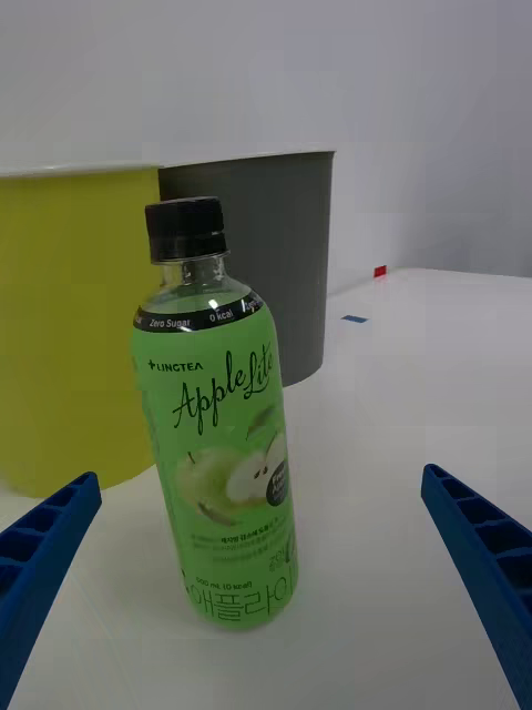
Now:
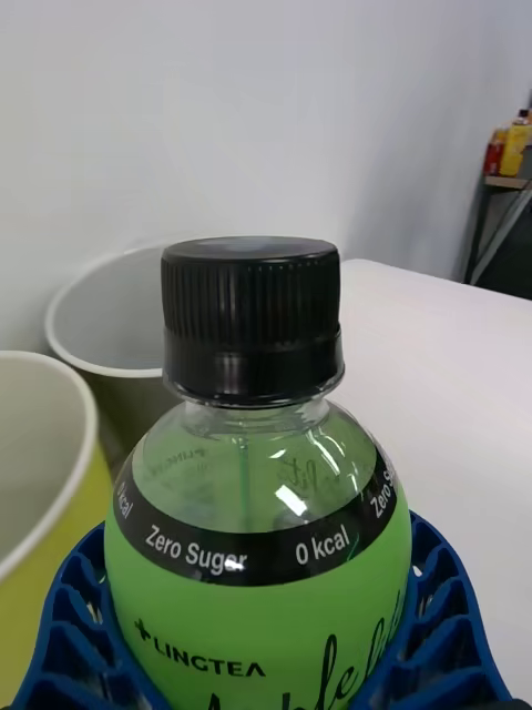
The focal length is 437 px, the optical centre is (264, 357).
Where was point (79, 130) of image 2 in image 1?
[191, 65]
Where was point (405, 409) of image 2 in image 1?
[461, 338]
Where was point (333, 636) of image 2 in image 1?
moved
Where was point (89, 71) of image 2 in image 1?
[204, 28]
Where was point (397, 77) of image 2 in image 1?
[453, 114]
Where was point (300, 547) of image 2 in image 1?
moved
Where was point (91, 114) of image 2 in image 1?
[201, 58]
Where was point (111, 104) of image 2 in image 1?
[216, 55]
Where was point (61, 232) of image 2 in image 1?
[167, 135]
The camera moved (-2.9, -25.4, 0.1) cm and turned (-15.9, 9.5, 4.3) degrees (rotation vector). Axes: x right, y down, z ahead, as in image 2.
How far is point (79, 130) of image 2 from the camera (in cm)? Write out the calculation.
In image 1: (191, 65)
Lens distortion: small
With the camera's turn undone = (191, 65) rotated by (15.9, -9.5, -4.3) degrees = (44, -172)
Shift in y = -172 − 130 = -302 px
Pixels from centre = -172 − 357 = -529 px
Depth = (focal length × move down − pixels from centre × move ahead) / shift = (437 × (-25.4) − (-529) × 0.1) / (-302) = (-11099.8 − (-52.9)) / (-302) = -11046.9 / (-302) = 36.6 cm
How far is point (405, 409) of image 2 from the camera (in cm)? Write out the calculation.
In image 1: (461, 338)
Lens distortion: small
With the camera's turn undone = (461, 338) rotated by (15.9, -9.5, -4.3) degrees = (381, 204)
Shift in y = 204 − 409 = -205 px
Pixels from centre = 204 − 357 = -153 px
Depth = (focal length × move down − pixels from centre × move ahead) / shift = (437 × (-25.4) − (-153) × 0.1) / (-205) = (-11099.8 − (-15.3)) / (-205) = -11084.5 / (-205) = 54.1 cm
